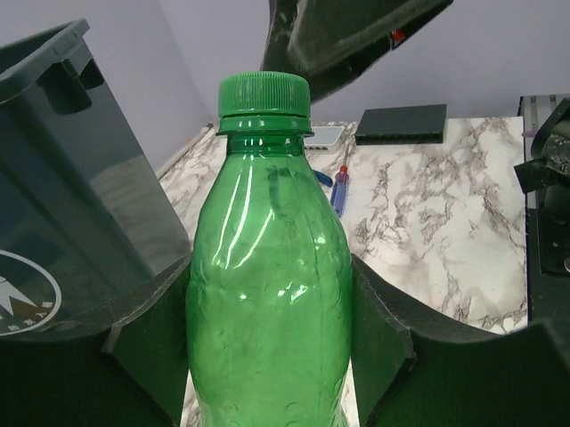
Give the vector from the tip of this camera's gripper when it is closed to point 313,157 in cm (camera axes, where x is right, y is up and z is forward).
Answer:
(5.6, 13.8, 54.5)

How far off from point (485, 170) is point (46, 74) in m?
0.570

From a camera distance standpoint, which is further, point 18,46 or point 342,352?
point 18,46

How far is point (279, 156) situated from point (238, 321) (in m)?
0.051

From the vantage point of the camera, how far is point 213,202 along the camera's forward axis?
110 millimetres

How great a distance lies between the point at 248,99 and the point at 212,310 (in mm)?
63

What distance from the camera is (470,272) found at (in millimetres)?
417

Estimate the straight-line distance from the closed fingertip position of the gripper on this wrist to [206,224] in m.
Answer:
0.048

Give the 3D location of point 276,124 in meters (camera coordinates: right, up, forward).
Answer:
(-0.003, 0.027, 0.103)

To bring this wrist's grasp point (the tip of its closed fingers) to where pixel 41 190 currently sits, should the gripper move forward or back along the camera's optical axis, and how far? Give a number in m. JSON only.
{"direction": "forward", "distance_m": 0.126}

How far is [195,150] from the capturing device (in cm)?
86.6

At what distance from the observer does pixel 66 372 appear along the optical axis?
0.055 meters

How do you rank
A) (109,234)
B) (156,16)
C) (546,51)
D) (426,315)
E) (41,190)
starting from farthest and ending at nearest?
(156,16) > (546,51) > (109,234) > (41,190) > (426,315)

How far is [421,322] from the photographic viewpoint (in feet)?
0.250

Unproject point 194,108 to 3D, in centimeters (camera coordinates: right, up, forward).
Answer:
(-25.0, 29.2, 93.2)

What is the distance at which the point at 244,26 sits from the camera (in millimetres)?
753

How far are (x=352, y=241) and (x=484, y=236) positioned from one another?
0.173 meters

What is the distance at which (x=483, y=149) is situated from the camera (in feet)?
1.897

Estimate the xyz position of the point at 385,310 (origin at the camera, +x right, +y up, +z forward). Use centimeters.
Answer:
(2.4, -2.3, 8.6)

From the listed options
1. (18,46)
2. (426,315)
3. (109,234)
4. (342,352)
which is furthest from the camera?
(18,46)

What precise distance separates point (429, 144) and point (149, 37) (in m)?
0.653

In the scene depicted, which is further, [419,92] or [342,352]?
[419,92]

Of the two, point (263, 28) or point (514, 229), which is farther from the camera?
point (263, 28)

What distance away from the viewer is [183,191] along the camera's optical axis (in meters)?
0.736

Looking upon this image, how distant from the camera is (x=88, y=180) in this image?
30.0 cm

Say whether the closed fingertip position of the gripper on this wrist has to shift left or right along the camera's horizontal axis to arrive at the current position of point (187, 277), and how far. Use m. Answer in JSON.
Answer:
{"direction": "left", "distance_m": 0.028}

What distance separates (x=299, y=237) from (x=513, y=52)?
2.247ft
